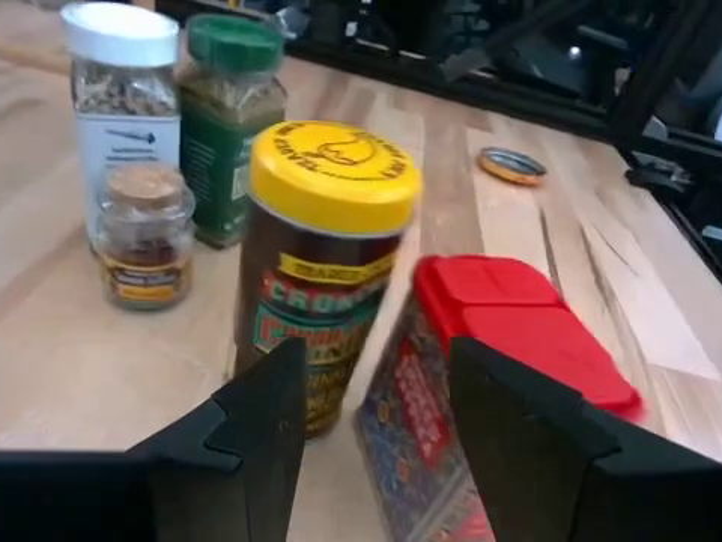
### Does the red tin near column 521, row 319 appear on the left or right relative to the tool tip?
Right

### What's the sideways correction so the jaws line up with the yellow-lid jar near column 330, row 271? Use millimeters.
8 mm left

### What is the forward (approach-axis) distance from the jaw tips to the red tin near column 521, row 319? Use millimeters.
29 mm

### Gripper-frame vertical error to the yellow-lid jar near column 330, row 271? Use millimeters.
9 mm up

